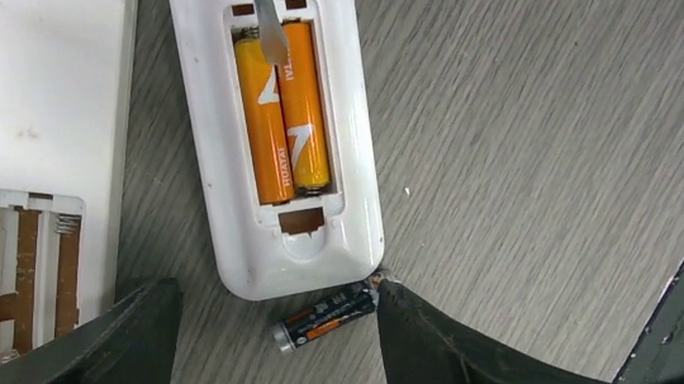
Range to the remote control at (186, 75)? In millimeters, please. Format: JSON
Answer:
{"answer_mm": 128}
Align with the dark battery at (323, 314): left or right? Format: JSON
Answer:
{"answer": "right"}
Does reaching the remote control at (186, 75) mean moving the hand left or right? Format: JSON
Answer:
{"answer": "left"}
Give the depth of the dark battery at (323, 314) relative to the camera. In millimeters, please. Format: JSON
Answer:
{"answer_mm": 156}
